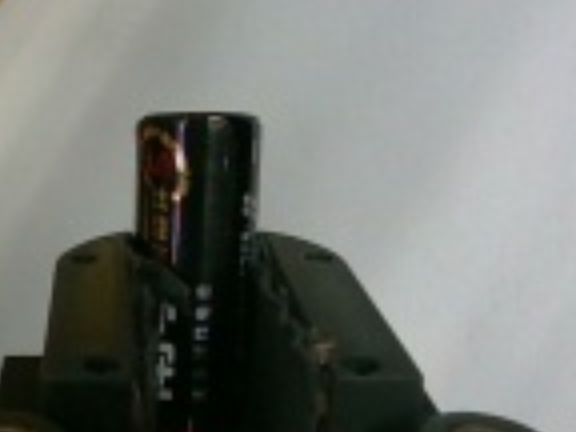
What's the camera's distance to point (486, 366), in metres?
Maybe 0.23 metres.
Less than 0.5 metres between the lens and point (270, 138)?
Yes.
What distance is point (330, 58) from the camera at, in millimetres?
Around 247 millimetres.
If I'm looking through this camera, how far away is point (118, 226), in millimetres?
Roughly 231 millimetres from the viewpoint.
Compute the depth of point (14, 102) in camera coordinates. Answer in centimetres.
24 centimetres, roughly.
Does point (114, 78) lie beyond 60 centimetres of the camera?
No.
